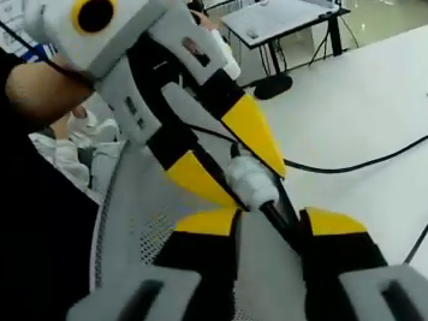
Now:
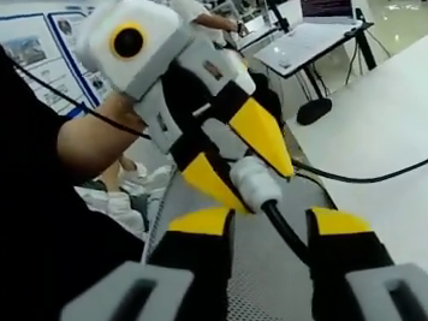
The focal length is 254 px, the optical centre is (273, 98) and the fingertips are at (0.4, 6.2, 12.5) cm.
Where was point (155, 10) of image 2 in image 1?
out of view
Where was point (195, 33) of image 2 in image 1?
[171, 0]
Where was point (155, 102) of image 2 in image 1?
[122, 82]
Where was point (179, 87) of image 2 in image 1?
[150, 62]
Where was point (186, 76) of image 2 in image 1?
[159, 51]
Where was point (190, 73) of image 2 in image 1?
[164, 49]
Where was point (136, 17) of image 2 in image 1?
out of view
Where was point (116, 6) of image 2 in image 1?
out of view
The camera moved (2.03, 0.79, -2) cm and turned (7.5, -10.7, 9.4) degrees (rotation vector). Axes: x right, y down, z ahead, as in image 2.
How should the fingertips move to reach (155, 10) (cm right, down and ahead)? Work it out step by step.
In image 1: out of view, so can't triangulate
Depth ≈ 16.0 cm
Right of the camera ≈ -8.4 cm
Down from the camera ≈ -6.3 cm
From the fingertips = (right, down, depth) - fingertips = (-8.4, -6.3, 16.0) - (0.4, 6.2, 12.5) = (-8.8, -12.5, 3.5) cm
Would closing now pinch that exact spot? no
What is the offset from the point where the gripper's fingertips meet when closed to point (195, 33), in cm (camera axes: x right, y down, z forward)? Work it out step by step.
In image 1: (171, 0)
Lens distortion: too large to triangulate
Depth ≈ 19.7 cm
Right of the camera ≈ -6.4 cm
Down from the camera ≈ -5.3 cm
From the fingertips = (right, down, depth) - fingertips = (-6.4, -5.3, 19.7) - (0.4, 6.2, 12.5) = (-6.8, -11.5, 7.2) cm
Would closing now pinch that exact spot? no
